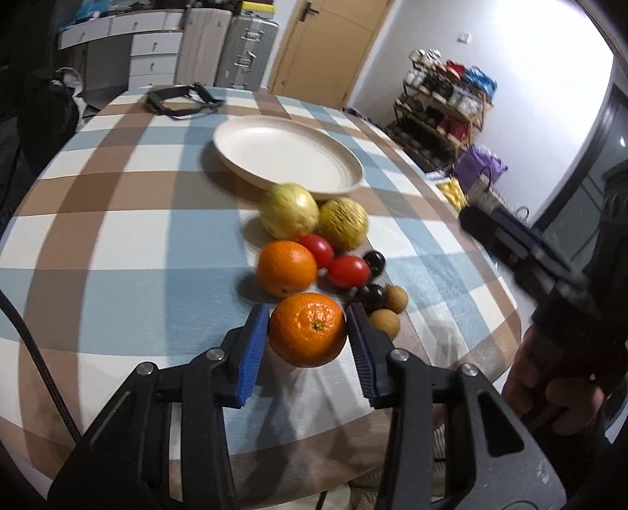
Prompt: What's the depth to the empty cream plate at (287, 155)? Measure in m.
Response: 0.312 m

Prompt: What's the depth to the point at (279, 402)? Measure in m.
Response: 0.122 m

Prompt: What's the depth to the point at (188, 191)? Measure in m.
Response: 0.212 m

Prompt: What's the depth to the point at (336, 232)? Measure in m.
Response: 0.198 m

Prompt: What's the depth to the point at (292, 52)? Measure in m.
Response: 1.694 m

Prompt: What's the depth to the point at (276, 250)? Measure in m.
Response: 0.153 m

